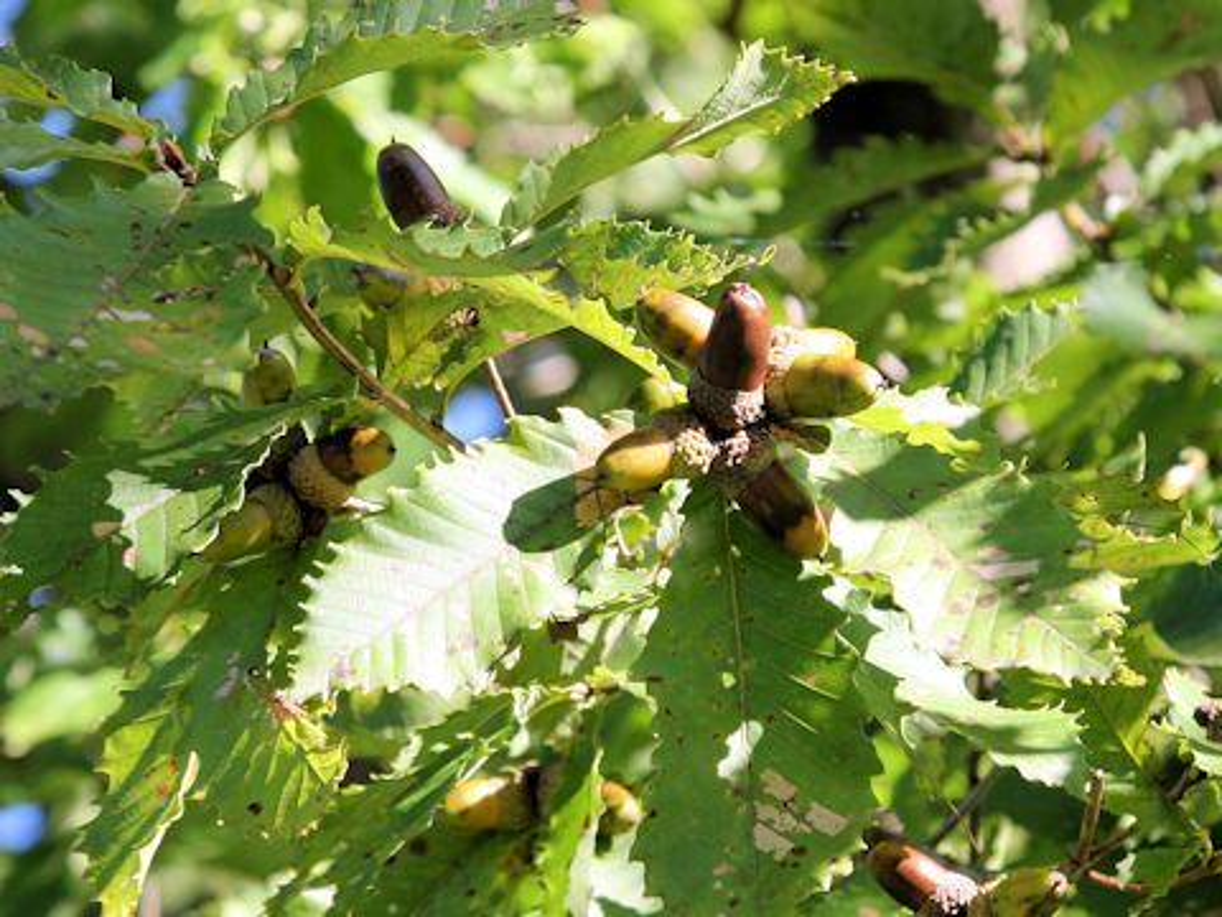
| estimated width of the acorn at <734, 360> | 12 millimetres |
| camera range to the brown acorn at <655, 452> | 413 millimetres |
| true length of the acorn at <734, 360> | 27 millimetres |
